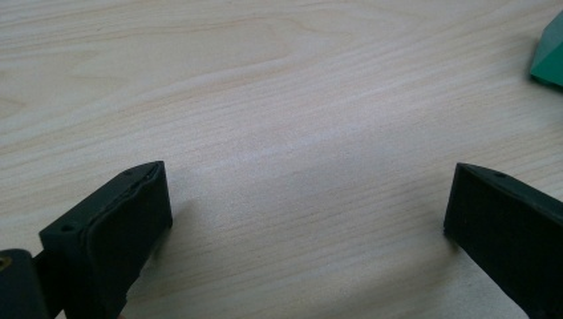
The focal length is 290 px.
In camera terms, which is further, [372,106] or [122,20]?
[122,20]

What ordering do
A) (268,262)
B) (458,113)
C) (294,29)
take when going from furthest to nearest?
(294,29), (458,113), (268,262)

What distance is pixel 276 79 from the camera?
0.12 metres

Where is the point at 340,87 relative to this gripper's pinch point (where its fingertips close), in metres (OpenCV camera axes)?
(0.016, -0.038, 0.009)

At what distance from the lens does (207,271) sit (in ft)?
0.30

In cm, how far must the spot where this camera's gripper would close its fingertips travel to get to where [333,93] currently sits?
3.8

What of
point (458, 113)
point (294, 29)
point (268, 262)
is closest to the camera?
point (268, 262)

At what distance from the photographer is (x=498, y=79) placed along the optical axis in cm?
12.4

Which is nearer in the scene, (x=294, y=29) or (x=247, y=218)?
(x=247, y=218)

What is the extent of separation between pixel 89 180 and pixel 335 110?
97 mm

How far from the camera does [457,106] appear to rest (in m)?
0.12

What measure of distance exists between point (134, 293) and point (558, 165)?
154mm

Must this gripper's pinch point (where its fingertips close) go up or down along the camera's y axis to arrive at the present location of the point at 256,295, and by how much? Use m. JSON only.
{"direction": "down", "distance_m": 0.034}

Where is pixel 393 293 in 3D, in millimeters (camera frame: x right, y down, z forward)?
(35, 41, 88)

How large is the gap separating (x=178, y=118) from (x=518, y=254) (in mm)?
115

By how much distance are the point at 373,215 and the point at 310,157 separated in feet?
0.10

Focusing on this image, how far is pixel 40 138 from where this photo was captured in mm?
114

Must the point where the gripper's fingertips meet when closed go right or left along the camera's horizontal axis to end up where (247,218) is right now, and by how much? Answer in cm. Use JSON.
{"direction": "left", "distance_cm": 2.1}

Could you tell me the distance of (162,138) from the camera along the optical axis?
113mm

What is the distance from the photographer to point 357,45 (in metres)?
0.13

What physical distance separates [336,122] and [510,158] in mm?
66

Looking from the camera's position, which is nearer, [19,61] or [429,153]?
[429,153]

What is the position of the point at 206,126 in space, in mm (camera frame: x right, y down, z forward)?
(-30, -13, 115)

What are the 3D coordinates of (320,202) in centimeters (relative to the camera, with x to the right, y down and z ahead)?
(1.4, 1.5, 10.1)

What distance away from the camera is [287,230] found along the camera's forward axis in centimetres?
9.7

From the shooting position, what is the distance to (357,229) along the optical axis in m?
0.10

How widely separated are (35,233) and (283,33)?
127mm
